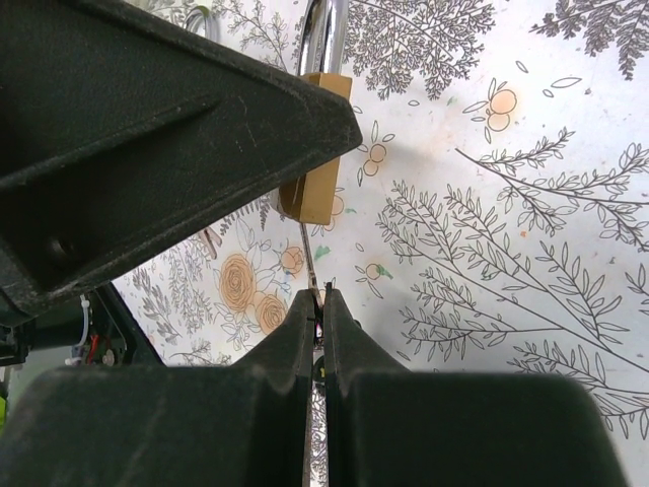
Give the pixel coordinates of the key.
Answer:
(309, 255)

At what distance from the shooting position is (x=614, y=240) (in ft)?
0.439

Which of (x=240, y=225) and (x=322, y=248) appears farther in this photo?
(x=240, y=225)

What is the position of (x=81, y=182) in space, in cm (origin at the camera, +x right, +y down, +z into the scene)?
(-5.1, -1.4, 8.3)

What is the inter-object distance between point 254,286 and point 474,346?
0.145 metres

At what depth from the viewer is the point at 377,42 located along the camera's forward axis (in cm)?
19.8

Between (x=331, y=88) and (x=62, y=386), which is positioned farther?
(x=331, y=88)

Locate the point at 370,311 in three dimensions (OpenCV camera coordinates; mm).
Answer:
(23, 32, 199)

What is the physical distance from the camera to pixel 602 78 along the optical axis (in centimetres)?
13.6

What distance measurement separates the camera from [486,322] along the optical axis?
0.530 ft

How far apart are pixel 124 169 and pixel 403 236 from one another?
130 millimetres

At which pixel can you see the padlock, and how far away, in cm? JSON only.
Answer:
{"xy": [319, 183], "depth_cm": 10.7}

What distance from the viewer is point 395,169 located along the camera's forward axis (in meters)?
0.190

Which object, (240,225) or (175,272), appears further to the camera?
(175,272)

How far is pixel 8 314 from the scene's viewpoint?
7.3cm

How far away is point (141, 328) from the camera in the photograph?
0.369 m

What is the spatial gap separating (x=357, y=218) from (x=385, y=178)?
0.084 ft

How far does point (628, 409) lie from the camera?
13.1 centimetres

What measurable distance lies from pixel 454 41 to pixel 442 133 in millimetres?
40
